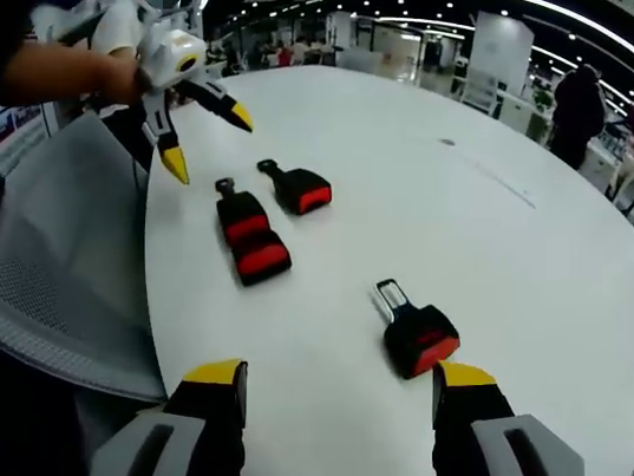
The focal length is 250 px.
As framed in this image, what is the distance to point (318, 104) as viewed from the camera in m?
0.680

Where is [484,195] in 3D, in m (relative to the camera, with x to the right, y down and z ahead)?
(0.279, -0.073, 0.349)

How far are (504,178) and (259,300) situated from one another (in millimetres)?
501

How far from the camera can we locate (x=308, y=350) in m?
0.191

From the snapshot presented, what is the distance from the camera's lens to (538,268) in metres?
0.236

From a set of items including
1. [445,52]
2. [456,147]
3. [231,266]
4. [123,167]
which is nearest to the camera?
[231,266]

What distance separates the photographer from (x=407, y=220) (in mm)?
300

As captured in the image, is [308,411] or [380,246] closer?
[308,411]

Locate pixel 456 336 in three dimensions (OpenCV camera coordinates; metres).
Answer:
(0.111, 0.079, 0.168)

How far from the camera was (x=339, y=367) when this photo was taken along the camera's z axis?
0.590ft

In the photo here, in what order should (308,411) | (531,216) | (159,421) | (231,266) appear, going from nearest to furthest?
(159,421) < (308,411) < (231,266) < (531,216)

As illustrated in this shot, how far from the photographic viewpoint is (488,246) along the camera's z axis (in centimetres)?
26.7

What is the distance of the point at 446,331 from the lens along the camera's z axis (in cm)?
16.9

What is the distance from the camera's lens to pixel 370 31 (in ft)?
11.289

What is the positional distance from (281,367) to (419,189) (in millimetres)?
307

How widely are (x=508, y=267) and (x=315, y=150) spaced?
14.36 inches

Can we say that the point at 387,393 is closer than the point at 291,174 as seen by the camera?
Yes

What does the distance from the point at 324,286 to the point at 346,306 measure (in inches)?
1.17

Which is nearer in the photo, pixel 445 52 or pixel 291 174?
pixel 291 174

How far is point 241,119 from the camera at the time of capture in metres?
0.302

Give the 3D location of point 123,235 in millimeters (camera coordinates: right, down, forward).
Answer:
(-284, -5, 288)

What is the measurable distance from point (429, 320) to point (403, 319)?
0.070 ft

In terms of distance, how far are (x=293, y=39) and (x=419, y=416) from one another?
542.4 cm
